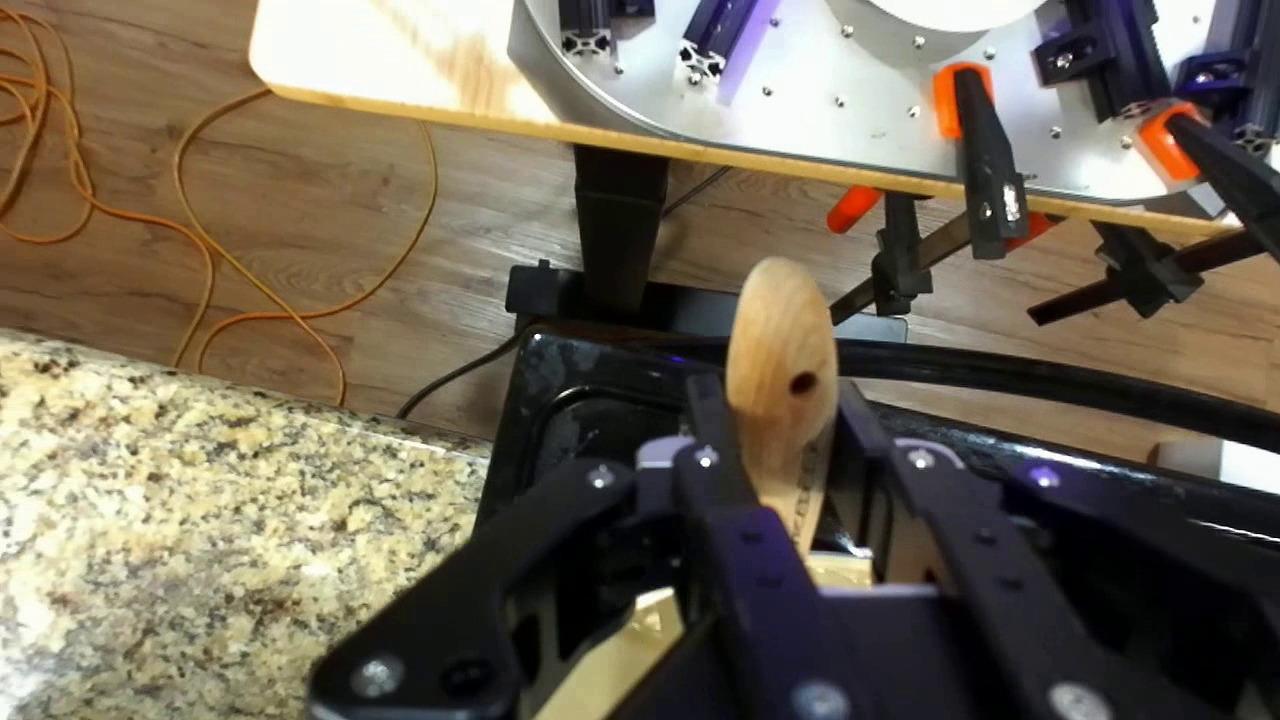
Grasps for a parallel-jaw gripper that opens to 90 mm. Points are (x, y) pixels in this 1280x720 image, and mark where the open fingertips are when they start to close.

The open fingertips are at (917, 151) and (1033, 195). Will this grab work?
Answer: Yes

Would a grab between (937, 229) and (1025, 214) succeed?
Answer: Yes

